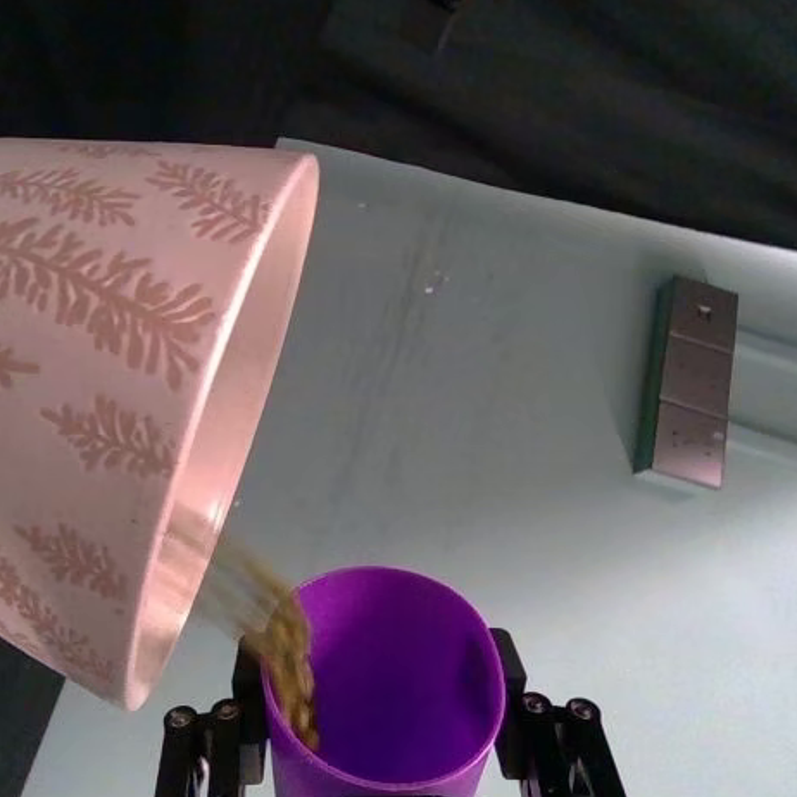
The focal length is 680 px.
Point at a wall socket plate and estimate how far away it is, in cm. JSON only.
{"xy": [685, 383], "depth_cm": 80.0}
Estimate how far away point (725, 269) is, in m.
0.883
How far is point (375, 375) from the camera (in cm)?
79.4
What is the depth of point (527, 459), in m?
0.785
